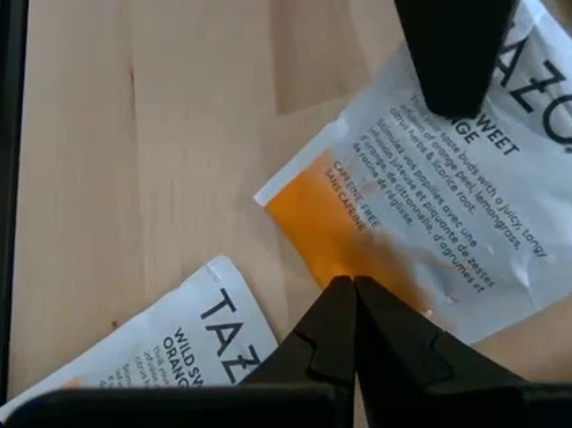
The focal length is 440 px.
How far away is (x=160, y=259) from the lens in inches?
4.43

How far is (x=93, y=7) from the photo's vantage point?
0.484 feet

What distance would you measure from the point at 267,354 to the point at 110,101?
0.09m

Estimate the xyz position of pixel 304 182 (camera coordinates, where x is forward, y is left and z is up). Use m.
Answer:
(0.106, -0.005, 0.007)

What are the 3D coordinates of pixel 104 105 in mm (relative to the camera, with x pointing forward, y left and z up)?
(134, 54, 32)

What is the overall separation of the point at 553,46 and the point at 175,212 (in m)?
0.09

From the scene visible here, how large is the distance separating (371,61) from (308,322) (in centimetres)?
7.2

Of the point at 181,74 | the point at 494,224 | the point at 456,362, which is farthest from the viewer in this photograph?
the point at 181,74

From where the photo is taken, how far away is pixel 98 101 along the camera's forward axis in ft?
0.44

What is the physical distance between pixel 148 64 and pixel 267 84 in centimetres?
4.0

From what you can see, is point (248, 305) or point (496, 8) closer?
point (496, 8)

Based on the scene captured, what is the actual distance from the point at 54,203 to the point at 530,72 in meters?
0.12

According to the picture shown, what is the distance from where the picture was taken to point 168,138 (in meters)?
0.12

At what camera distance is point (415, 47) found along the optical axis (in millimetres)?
86

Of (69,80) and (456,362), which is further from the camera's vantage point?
(69,80)

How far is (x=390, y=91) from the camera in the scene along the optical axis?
93 mm

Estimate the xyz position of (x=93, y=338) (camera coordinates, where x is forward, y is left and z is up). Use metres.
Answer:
(0.111, 0.048, -0.031)

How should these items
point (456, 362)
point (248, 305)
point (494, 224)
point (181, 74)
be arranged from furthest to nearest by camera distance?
point (181, 74) → point (248, 305) → point (494, 224) → point (456, 362)

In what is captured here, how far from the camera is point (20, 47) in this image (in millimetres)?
154

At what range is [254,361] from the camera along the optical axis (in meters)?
0.10

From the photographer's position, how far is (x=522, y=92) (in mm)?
83
